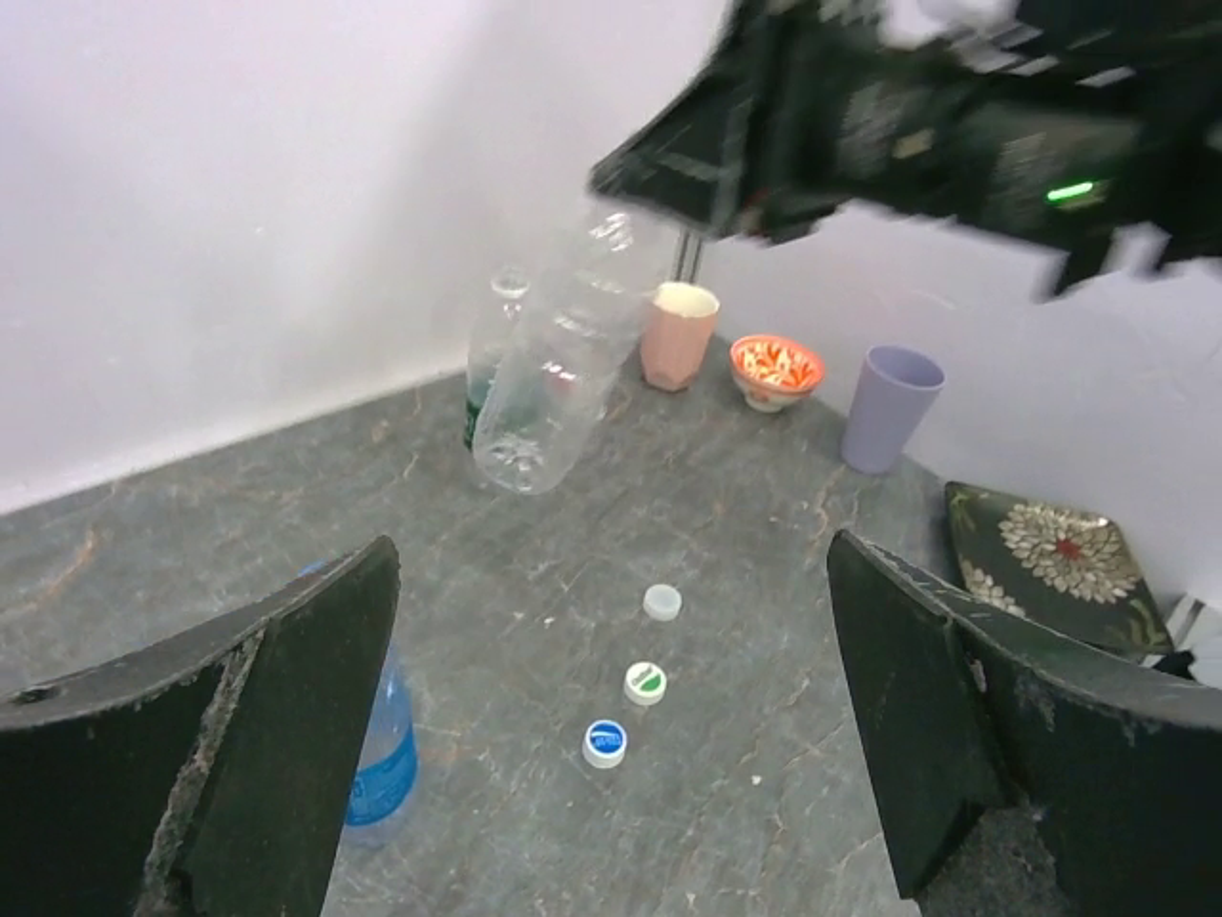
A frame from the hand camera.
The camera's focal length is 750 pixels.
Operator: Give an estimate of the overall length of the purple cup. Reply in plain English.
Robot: The length of the purple cup is about 5.6 inches.
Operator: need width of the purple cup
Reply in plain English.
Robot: The purple cup is roughly 2.7 inches across.
